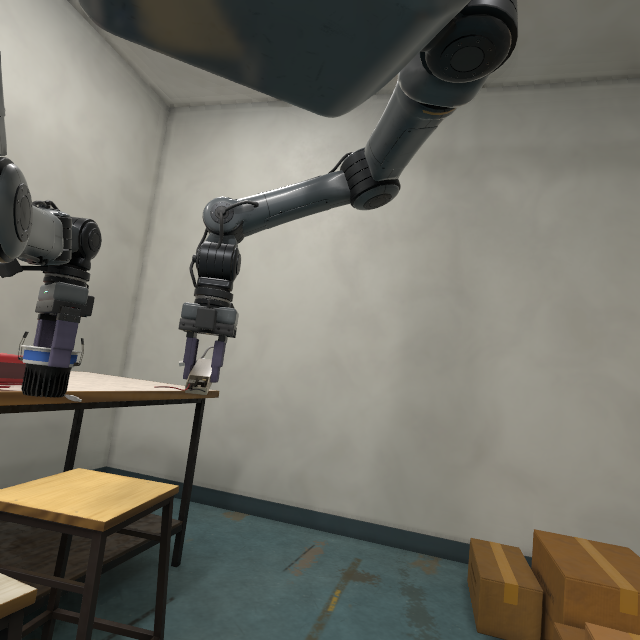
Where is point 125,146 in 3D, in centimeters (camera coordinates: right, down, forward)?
(-129.6, -115.6, 288.2)

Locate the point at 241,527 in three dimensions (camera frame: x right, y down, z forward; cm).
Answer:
(-43.6, 115.4, 240.4)

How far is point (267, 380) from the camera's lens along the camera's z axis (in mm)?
2739

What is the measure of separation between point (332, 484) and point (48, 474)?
1653mm

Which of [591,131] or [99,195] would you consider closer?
[591,131]

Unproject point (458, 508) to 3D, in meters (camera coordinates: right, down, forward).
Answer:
(0.749, 1.019, 2.338)

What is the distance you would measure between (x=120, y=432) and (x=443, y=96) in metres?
3.04

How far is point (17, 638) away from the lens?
1.846 ft

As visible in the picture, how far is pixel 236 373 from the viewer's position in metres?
2.80

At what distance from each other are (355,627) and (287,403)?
1305 millimetres

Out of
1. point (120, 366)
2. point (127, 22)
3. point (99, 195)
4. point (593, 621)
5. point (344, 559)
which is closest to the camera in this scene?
point (127, 22)

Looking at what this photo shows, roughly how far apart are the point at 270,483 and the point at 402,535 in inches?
32.24

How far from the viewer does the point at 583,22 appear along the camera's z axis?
212.6 centimetres

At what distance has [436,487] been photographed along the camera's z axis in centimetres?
238.3

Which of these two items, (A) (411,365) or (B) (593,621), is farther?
(A) (411,365)

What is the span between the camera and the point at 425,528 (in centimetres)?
236.6

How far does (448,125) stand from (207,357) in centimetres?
213.3

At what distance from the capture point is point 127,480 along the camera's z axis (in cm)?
111.4

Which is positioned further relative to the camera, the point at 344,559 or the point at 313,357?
the point at 313,357

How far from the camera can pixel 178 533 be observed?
1874mm

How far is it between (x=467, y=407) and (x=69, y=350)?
2.15 metres

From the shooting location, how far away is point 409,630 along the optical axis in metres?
1.59

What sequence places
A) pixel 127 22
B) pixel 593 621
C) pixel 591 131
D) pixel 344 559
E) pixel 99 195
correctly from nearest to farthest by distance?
1. pixel 127 22
2. pixel 593 621
3. pixel 344 559
4. pixel 591 131
5. pixel 99 195
